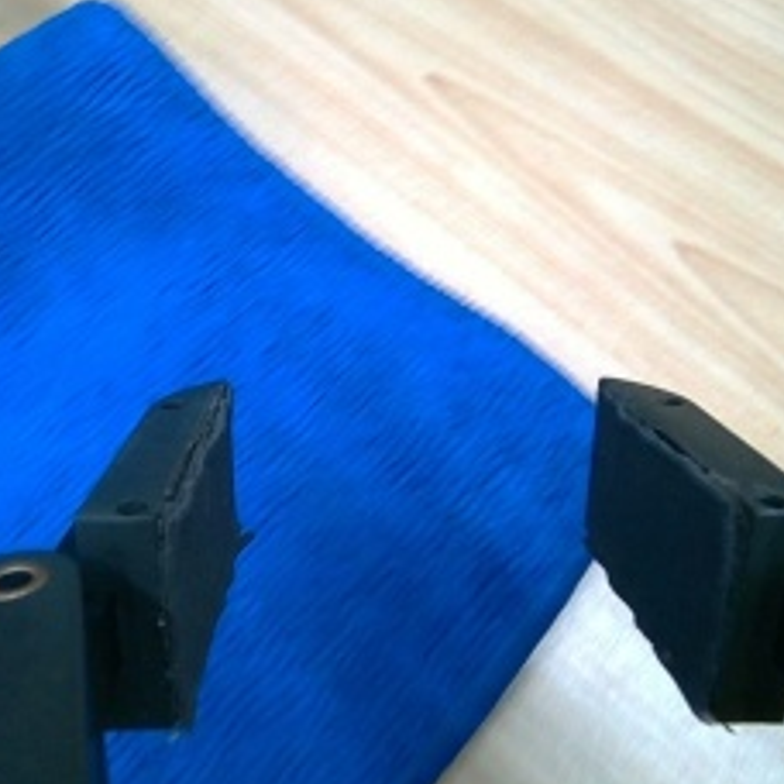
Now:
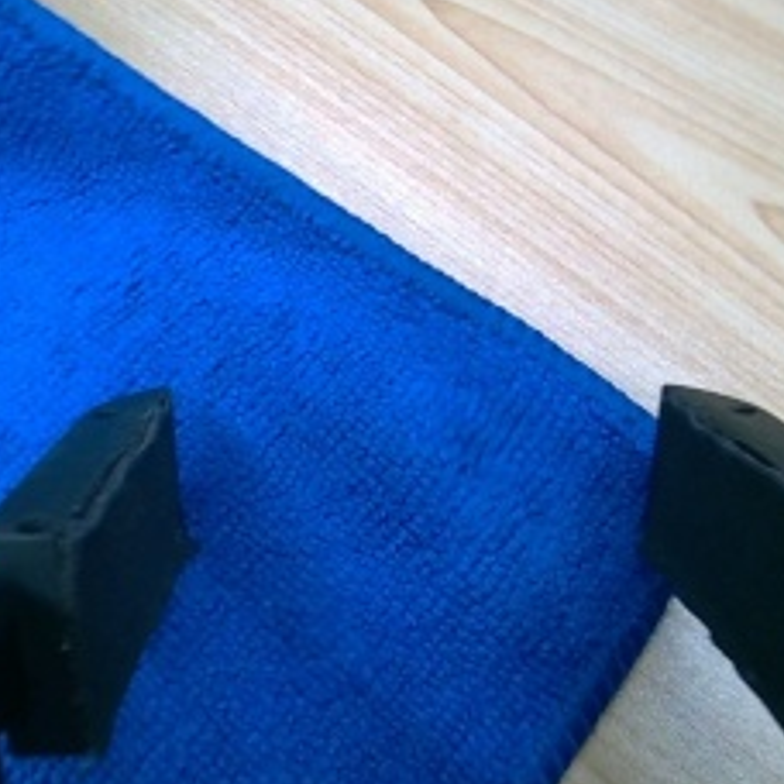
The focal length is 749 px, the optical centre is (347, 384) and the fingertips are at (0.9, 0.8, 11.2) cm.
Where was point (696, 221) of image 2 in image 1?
[629, 254]
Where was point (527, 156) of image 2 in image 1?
[502, 199]
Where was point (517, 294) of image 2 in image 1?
[493, 300]
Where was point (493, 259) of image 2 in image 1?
[473, 274]
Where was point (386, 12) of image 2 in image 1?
[398, 85]
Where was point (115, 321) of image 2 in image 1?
[193, 313]
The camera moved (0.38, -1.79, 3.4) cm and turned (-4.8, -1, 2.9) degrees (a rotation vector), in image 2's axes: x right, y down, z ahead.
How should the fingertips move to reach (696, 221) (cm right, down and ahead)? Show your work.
In image 1: (629, 254)
Lens distortion: small
Corrected for the turn = (629, 254) rotated by (4.8, 1, -2.9) degrees = (641, 172)
Disparity in x = 641 − 696 = -55 px
Pixels from centre = 641 − 347 = 294 px
Depth = (focal length × move right − pixels from centre × move ahead) ÷ disparity = (749 × 0.38 − 294 × 3.4) ÷ (-55) = (284.62 − 999.6) ÷ (-55) = -714.98 ÷ (-55) = 13.0 cm
Right of the camera = (x − centre x) × depth ÷ focal length = (696 − 347) × 13.0 ÷ 749 = 6.1 cm
Down from the camera = (y − centre y) × depth ÷ focal length = (221 − 384) × 13.0 ÷ 749 = -2.8 cm
Offset = (right, down, depth) − fingertips = (6.1, -2.8, 13.0) − (0.9, 0.8, 11.2) = (5.2, -3.6, 1.8) cm
Would closing now pinch that exact spot? no
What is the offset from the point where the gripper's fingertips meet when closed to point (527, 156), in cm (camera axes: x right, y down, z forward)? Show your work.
In image 1: (502, 199)
Lens distortion: small
Corrected for the turn = (502, 199) rotated by (4.8, 1, -2.9) degrees = (508, 122)
Disparity in y = 122 − 156 = -34 px
Pixels from centre = 122 − 384 = -262 px
Depth = (focal length × move down − pixels from centre × move ahead) ÷ disparity = (749 × (-1.79) − (-262) × 3.4) ÷ (-34) = (-1340.71 − (-890.8)) ÷ (-34) = -449.91 ÷ (-34) = 13.2 cm
Right of the camera = (x − centre x) × depth ÷ focal length = (527 − 347) × 13.2 ÷ 749 = 3.2 cm
Down from the camera = (y − centre y) × depth ÷ focal length = (156 − 384) × 13.2 ÷ 749 = -4.0 cm
Offset = (right, down, depth) − fingertips = (3.2, -4.0, 13.2) − (0.9, 0.8, 11.2) = (2.3, -4.8, 2.0) cm
Would closing now pinch that exact spot? no
